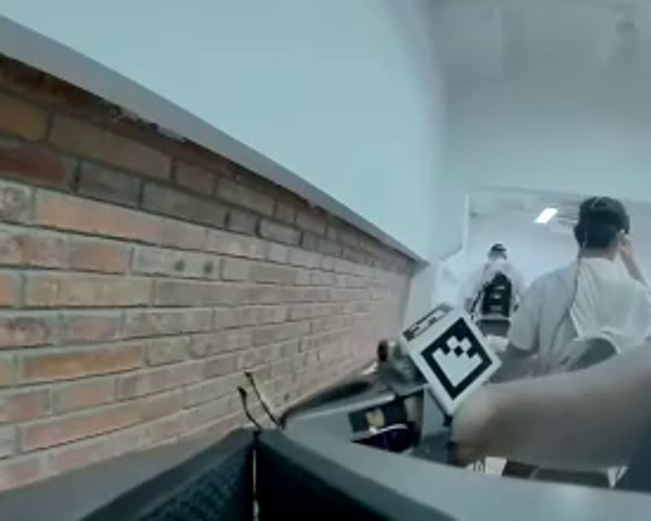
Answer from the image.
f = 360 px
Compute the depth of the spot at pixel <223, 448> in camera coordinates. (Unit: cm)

9.2 cm

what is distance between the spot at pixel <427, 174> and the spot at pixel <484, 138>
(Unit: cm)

108.0 cm

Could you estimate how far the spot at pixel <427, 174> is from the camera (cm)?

234.0 cm

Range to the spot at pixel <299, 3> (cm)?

68.2 cm

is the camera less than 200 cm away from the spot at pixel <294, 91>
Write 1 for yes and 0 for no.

1

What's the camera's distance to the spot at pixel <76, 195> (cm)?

43.6 cm

